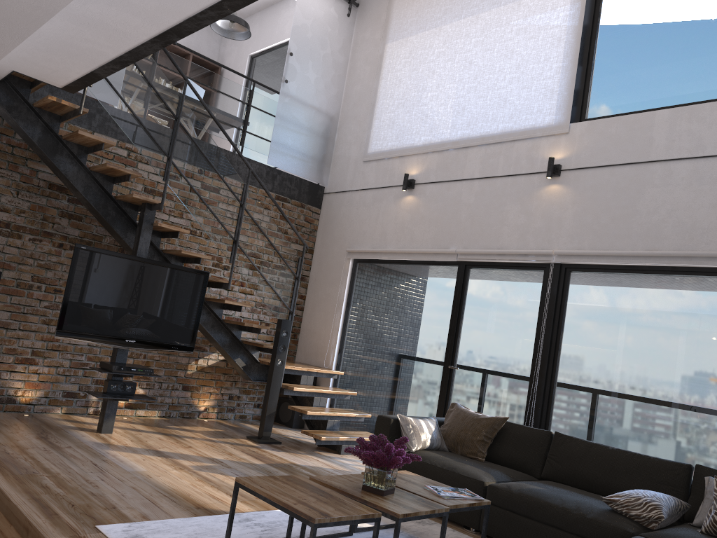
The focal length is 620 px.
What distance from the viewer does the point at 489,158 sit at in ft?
19.9

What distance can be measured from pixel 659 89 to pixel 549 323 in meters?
2.10

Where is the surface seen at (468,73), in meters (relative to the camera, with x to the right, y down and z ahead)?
(1.14, -2.13, 6.44)

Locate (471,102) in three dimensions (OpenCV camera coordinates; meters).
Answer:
(1.15, -1.80, 6.34)

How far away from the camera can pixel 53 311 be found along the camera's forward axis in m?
5.70

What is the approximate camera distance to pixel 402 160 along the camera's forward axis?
6.92m

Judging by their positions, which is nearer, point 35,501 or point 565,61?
point 35,501

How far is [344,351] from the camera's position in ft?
23.4

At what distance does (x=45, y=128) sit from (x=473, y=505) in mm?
4441

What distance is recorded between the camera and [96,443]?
16.0 feet

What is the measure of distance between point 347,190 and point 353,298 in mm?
1336

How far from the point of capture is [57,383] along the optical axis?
575 centimetres

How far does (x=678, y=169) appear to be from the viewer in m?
4.74

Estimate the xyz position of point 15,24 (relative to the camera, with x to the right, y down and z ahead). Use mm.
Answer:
(-1469, -1090, 2662)

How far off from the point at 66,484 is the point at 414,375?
3500 millimetres

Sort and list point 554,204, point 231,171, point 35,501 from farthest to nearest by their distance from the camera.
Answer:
point 231,171 → point 554,204 → point 35,501

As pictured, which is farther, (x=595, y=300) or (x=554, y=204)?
(x=554, y=204)

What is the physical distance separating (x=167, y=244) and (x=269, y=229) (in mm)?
1143

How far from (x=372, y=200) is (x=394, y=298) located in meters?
1.22

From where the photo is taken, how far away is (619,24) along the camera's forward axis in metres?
5.39

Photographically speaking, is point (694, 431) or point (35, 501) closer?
point (35, 501)

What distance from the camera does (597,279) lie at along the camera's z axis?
5129 millimetres

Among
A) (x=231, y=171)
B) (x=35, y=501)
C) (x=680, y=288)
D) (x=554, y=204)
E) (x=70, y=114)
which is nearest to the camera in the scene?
(x=35, y=501)
